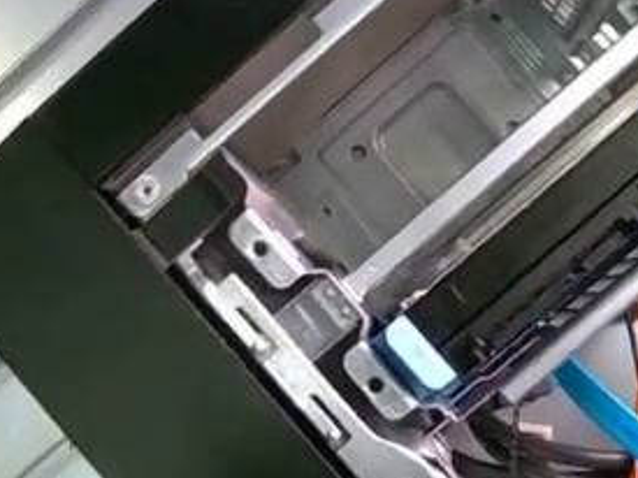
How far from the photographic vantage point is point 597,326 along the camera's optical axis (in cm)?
19.3

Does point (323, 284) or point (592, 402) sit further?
point (592, 402)

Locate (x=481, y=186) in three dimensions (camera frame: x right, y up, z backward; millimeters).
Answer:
(34, 11, -190)

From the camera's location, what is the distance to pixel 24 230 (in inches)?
7.08

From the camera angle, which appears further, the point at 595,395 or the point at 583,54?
the point at 583,54

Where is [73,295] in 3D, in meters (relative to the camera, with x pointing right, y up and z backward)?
(-0.047, -0.011, -0.178)

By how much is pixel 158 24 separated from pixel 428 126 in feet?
0.605

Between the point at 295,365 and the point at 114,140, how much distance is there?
0.055m

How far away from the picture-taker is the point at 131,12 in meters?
0.369

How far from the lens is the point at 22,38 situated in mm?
373

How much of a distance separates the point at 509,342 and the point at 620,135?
0.159 ft

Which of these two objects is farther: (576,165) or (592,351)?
(592,351)

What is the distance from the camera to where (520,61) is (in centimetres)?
34.7

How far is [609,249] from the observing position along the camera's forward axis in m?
0.188

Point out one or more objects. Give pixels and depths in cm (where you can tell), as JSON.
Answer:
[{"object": "disk", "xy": [578, 230], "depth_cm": 18.9}, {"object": "thin blue cable", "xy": [636, 428]}]

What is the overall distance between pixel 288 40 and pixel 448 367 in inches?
2.80

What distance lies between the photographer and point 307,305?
0.625ft

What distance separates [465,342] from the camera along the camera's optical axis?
189 millimetres
